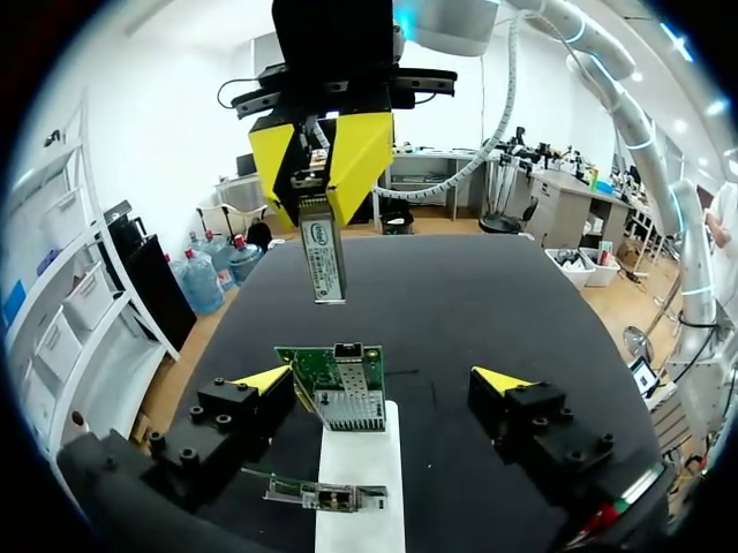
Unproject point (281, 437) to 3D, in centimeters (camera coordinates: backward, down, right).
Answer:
(-21.1, 17.1, -10.8)

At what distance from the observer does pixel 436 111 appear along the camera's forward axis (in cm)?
216.8

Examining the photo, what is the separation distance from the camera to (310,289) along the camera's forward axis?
429mm

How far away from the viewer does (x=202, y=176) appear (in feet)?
5.905

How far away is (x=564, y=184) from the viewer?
136.5cm

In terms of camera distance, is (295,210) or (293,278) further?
(293,278)

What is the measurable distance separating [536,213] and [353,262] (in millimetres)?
1809

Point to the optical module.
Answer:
(323, 248)

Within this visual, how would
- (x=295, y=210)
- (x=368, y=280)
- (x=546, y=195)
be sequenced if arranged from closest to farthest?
(x=295, y=210) < (x=368, y=280) < (x=546, y=195)

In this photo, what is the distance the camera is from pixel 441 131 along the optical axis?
2301 millimetres

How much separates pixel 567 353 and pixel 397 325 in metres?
0.271

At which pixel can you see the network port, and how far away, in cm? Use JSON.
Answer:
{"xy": [349, 355], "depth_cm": 13.2}

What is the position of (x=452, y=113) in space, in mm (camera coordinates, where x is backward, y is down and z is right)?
(-2163, -1895, 810)

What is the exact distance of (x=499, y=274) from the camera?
17.18 inches

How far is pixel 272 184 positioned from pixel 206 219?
2.187m

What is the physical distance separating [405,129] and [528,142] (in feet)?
4.929

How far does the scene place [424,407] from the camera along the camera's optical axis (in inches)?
9.56

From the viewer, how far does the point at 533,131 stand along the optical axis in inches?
81.01

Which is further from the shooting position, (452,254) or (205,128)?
(205,128)
